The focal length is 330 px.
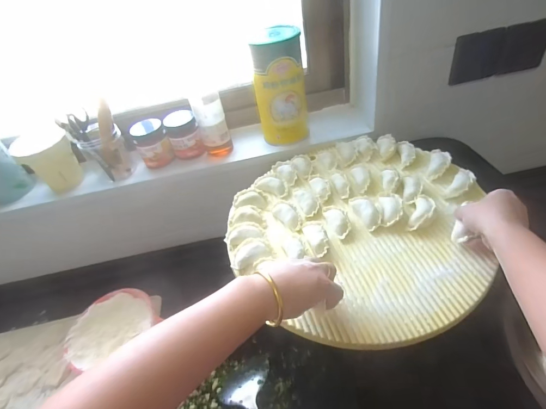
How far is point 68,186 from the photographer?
709 millimetres

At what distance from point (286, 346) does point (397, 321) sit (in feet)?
0.725

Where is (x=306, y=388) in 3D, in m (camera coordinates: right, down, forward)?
(0.053, 0.287, 0.518)

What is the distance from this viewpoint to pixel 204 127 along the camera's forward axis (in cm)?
65.7

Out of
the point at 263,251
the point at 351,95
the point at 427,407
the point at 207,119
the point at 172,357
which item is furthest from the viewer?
the point at 351,95

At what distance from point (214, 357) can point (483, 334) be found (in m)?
0.465

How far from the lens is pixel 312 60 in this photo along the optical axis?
71.3cm

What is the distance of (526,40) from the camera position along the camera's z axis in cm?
59.1

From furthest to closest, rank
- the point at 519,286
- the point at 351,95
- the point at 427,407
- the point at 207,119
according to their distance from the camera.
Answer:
the point at 351,95
the point at 207,119
the point at 427,407
the point at 519,286

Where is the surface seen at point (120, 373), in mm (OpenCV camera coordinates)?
(-108, 120, 236)

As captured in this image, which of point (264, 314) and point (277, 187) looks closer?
point (264, 314)

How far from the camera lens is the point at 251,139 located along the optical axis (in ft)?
2.429

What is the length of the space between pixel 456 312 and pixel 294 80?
452 millimetres

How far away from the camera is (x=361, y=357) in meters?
0.582

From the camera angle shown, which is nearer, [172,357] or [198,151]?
[172,357]

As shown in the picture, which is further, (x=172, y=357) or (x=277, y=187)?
(x=277, y=187)

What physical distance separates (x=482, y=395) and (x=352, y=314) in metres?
0.292

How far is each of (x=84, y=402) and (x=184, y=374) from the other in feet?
0.244

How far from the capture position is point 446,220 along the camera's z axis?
0.486m

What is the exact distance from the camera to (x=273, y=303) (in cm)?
32.5

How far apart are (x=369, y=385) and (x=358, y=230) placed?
11.00 inches

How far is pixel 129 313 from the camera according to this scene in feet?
2.202

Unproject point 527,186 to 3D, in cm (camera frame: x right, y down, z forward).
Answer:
(67.8, -4.8, 88.1)
